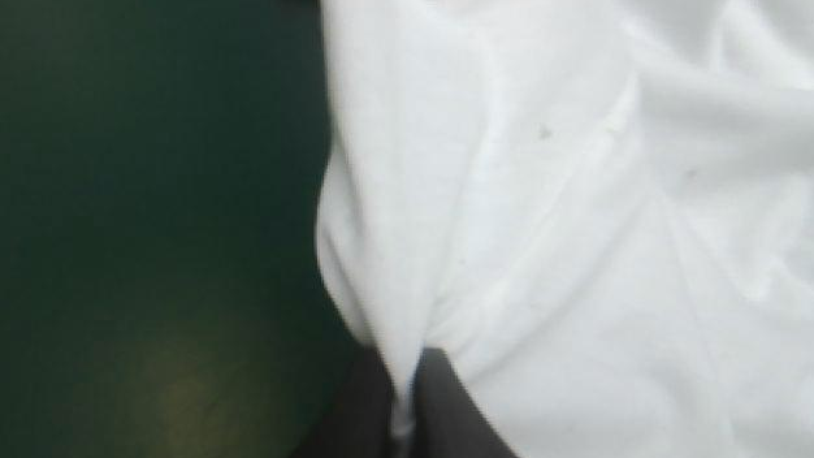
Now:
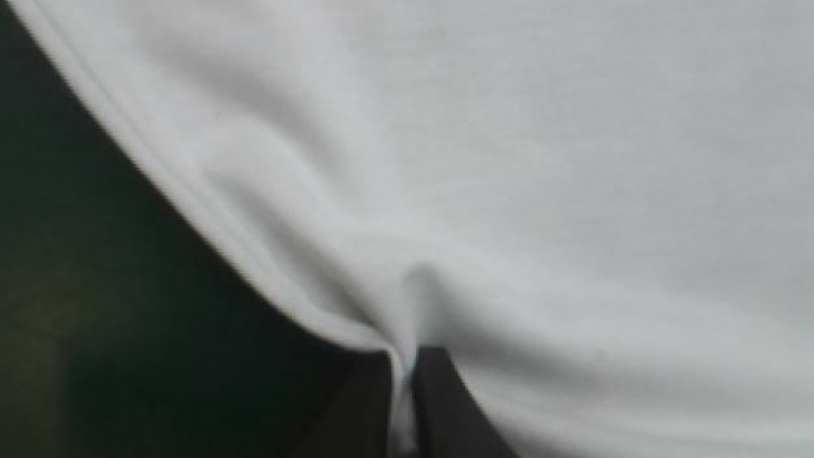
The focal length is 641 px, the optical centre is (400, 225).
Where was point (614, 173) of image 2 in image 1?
out of view
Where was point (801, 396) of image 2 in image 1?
out of view
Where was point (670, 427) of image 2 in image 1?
out of view
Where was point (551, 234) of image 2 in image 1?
out of view
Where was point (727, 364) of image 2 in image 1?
out of view
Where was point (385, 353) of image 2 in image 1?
on the gripper
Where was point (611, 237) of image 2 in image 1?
out of view
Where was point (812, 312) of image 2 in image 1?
out of view
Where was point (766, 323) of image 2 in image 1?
out of view
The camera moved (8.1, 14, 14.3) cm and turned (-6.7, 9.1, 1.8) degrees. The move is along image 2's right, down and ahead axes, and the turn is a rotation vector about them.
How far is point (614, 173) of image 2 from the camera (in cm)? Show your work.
Match in image 1: out of view, so can't triangulate
Depth by eye ≈ 13.5 cm
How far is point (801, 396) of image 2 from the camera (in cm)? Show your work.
Match in image 1: out of view, so can't triangulate
Depth by eye ≈ 13.9 cm
